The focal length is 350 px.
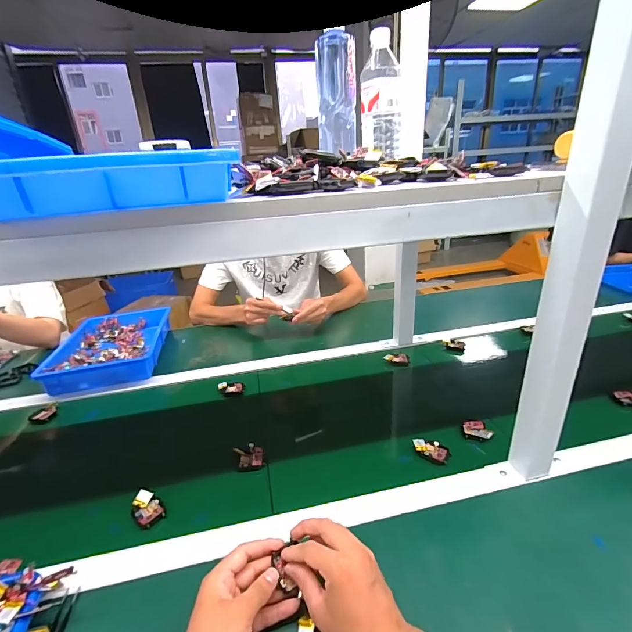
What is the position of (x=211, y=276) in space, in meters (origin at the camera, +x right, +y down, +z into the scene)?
(-0.336, -0.128, 1.128)

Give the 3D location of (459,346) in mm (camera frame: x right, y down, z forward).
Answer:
(356, 75, 866)

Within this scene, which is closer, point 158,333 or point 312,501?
point 312,501

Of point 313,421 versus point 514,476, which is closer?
point 514,476

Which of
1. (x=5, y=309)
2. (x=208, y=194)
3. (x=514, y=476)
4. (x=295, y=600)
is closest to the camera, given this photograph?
(x=208, y=194)

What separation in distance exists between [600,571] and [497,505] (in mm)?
113

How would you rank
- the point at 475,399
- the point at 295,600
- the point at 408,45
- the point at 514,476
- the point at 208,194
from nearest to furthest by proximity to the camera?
the point at 208,194
the point at 295,600
the point at 514,476
the point at 408,45
the point at 475,399

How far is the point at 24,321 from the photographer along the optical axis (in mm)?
916

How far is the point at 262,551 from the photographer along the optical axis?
1.243ft

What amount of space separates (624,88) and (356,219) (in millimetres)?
264

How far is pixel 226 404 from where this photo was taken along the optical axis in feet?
2.45

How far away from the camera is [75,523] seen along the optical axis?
1.629ft

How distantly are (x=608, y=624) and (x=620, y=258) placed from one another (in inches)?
56.31

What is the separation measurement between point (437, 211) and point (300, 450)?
95.0 centimetres

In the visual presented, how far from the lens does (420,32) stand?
25.00 inches

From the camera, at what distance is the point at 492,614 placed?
1.205 ft

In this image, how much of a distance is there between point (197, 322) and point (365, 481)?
0.72 meters

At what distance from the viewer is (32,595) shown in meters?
0.38

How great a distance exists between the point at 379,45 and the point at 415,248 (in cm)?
37.8

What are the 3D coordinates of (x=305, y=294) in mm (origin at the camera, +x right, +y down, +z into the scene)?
(-36, -77, 1242)

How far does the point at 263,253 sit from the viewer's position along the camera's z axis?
358 mm

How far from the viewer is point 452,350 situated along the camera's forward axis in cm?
86.1

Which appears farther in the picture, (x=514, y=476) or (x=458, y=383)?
(x=458, y=383)
